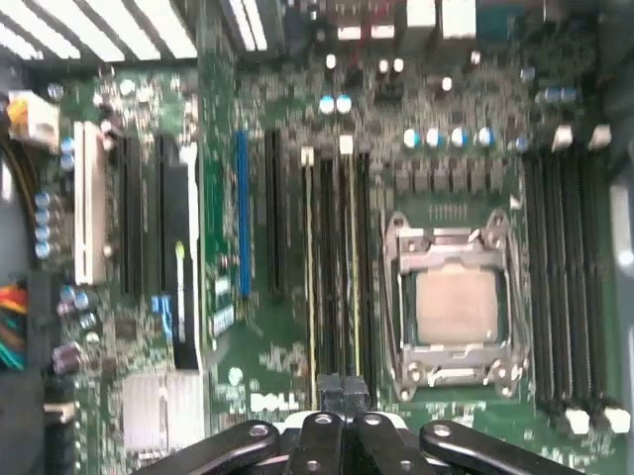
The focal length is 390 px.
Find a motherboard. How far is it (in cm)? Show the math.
Location: (381, 213)
Opposite edges: (38, 238), (610, 238)
Size in the image = 610 - 38 = 572 px
Actual size ≈ 31.7 cm
Depth = focal length · actual size / size in the image = 390 · 31.7 / 572 = 21.6 cm
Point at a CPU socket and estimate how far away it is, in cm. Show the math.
Location: (457, 326)
Opposite edges: (452, 228), (458, 385)
Size in the image = √((458 - 452)² + (385 - 228)²) = 157 px
Actual size ≈ 8.5 cm
Depth = focal length · actual size / size in the image = 390 · 8.5 / 157 = 21.1 cm
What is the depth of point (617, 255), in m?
0.21
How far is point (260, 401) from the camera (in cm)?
21.7
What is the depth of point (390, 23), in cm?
20.7
